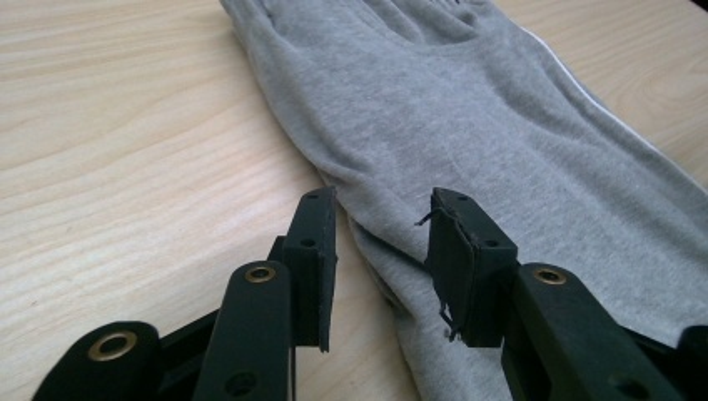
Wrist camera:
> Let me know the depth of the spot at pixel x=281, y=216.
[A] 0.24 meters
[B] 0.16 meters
[B] 0.16 meters
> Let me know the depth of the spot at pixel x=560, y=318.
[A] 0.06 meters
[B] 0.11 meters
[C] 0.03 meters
[A] 0.06 meters
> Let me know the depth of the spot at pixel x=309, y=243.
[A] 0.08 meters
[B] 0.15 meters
[A] 0.08 meters
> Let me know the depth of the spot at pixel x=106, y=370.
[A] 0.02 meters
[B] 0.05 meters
[B] 0.05 meters
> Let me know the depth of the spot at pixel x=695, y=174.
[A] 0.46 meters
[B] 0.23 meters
[B] 0.23 meters
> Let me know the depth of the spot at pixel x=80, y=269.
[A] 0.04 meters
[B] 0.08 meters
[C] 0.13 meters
[C] 0.13 meters
